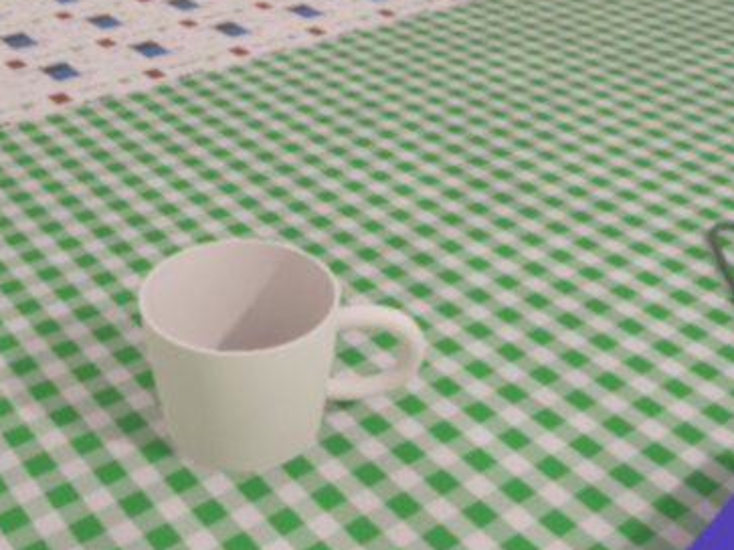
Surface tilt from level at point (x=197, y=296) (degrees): 85 degrees
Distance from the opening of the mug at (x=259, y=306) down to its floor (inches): 2.6 inches
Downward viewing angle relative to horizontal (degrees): 34 degrees
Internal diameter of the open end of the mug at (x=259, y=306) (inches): 3.1 inches
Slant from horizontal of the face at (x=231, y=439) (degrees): 83 degrees
